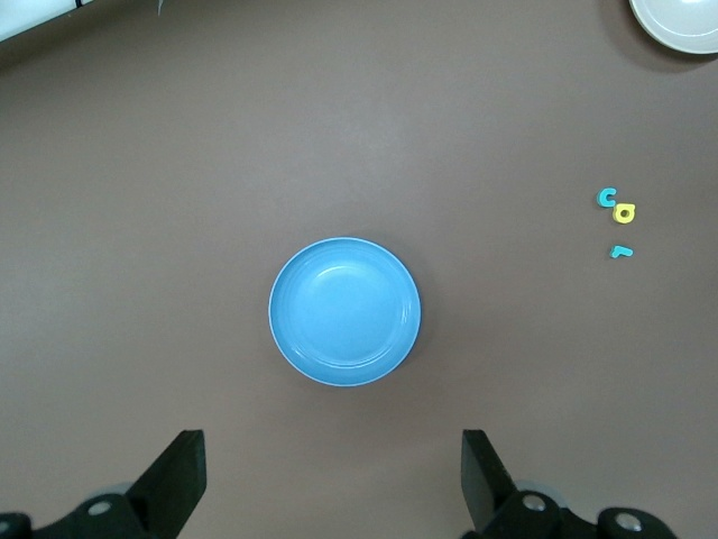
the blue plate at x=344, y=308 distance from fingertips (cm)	41.8
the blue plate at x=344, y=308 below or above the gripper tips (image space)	above
